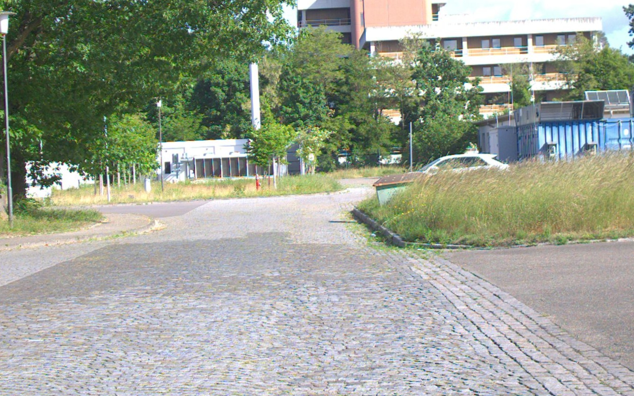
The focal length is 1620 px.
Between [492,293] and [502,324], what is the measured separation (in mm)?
3551

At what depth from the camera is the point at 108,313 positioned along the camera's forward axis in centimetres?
1673

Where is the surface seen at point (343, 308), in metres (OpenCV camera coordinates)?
(0.29, 1.15, 17.11)

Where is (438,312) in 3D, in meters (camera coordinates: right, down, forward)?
(1.22, 1.14, 16.35)

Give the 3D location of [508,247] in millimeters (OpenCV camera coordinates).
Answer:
(3221, 831, 27340)

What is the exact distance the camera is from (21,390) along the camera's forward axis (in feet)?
37.0

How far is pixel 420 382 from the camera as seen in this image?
441 inches

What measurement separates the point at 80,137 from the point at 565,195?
23.7 meters

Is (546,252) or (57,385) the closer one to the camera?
(57,385)

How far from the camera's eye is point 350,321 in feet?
50.9

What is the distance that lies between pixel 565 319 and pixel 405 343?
2.29m

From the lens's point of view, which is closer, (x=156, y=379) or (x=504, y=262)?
(x=156, y=379)

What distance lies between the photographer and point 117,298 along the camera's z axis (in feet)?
62.9

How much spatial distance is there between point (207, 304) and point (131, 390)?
6.69 m

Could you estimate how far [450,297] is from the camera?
18.0 metres

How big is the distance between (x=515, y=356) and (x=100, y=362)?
3.24 metres

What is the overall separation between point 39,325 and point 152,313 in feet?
4.31

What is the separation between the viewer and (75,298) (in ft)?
62.6

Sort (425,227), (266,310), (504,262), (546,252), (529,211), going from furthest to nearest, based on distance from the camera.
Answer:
(425,227) > (529,211) > (546,252) > (504,262) > (266,310)

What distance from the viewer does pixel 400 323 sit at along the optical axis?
15.3 metres

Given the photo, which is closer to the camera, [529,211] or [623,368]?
[623,368]

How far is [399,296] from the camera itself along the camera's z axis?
18327mm

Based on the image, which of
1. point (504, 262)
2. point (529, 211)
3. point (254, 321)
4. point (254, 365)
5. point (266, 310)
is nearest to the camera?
point (254, 365)
